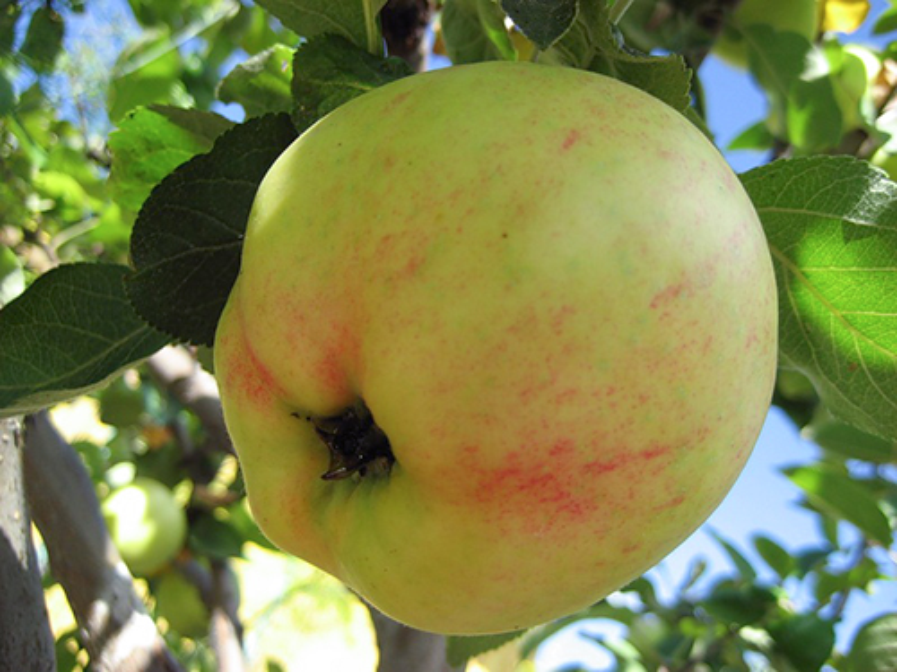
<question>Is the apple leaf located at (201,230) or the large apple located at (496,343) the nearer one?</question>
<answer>It looks like the large apple is nearer.</answer>
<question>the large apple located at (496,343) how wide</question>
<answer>Close to 3.0 inches.</answer>
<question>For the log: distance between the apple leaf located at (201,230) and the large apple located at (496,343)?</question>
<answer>3.1 inches or so.</answer>
